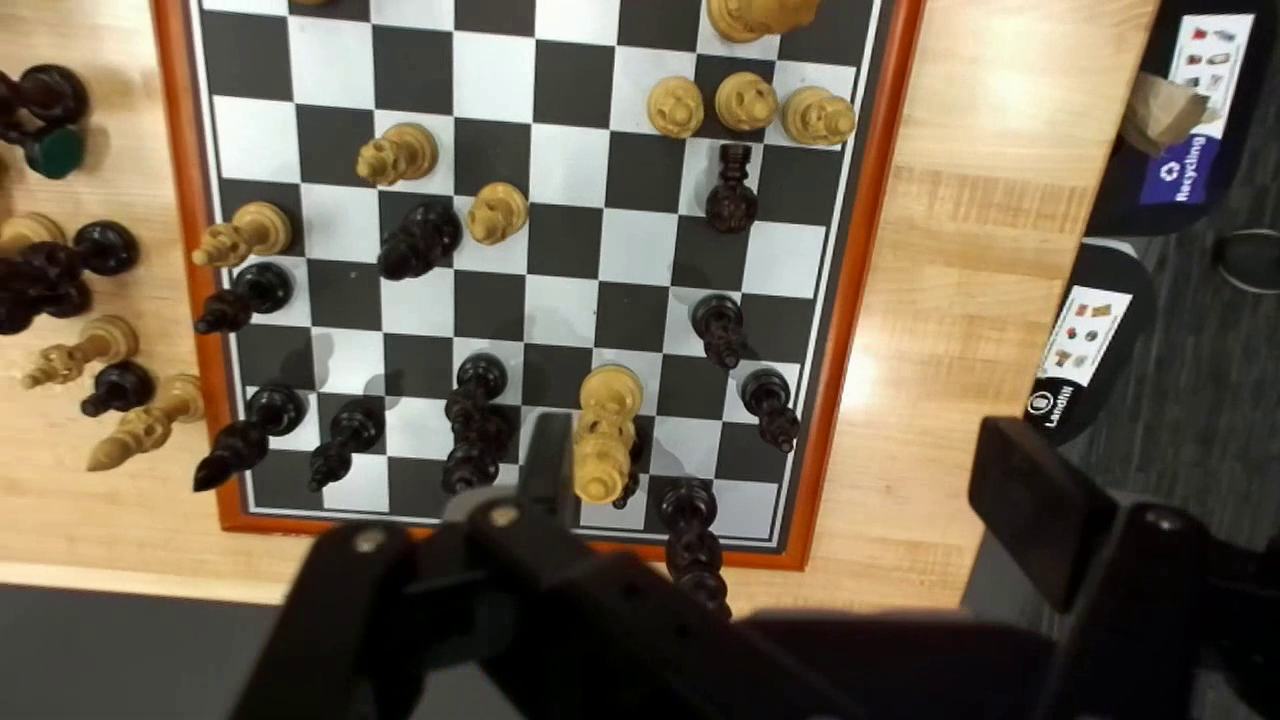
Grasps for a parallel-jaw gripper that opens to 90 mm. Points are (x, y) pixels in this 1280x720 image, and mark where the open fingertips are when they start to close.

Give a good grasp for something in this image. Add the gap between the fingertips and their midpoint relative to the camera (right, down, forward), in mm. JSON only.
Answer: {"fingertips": [[800, 160], [844, 73]], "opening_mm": 43, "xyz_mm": [85, -115, 347]}

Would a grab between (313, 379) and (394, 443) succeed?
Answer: No

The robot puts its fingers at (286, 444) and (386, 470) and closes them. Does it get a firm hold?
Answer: Yes

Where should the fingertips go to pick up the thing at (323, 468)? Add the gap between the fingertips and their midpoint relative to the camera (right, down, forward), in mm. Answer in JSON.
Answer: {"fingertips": [[296, 422], [378, 480]], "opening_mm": 54, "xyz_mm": [-168, 50, 408]}

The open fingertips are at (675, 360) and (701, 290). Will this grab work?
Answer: No

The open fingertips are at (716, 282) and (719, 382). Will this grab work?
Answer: Yes

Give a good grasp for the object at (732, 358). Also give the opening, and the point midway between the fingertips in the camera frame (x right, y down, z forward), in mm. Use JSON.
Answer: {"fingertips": [[690, 351], [748, 311]], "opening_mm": 38, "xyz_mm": [42, -16, 397]}

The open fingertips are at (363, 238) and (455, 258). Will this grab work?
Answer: Yes

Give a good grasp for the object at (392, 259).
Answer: [[366, 198], [458, 296]]

